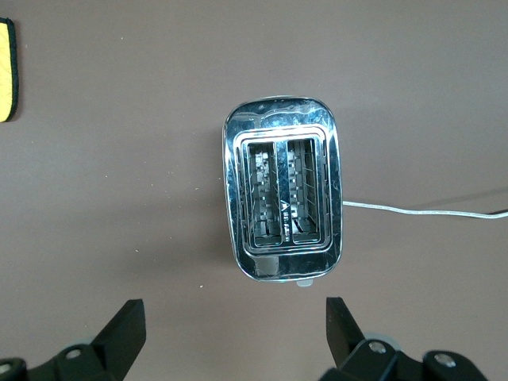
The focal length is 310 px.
The horizontal offset in the image from the tool tip to the toaster is 0.048 metres to the right.
In the tool frame, the up-or-down offset from the tool line to the toaster is 0.020 metres up.
The approach depth from the fingertips to the toaster is about 0.254 metres.
